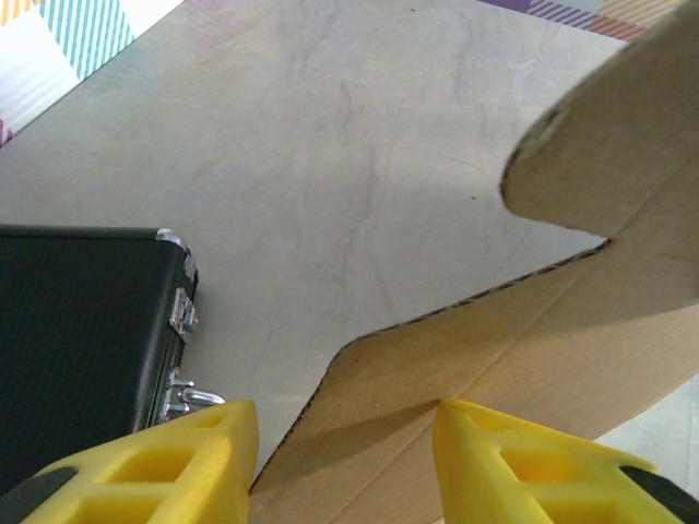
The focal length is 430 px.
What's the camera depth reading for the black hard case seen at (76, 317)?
9.6 in
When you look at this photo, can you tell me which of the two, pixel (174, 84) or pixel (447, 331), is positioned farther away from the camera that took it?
pixel (174, 84)
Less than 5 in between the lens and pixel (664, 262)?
yes
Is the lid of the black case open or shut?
Shut
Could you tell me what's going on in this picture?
Two yellow gripper fingers are close to a piece of brown corrugated cardboard, with a black case with silver metal fittings to the left on a pale, marbled surface and colourful patterned edges at the top.
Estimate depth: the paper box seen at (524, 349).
3.4 in
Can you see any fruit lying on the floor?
No, there is no fruit in view.
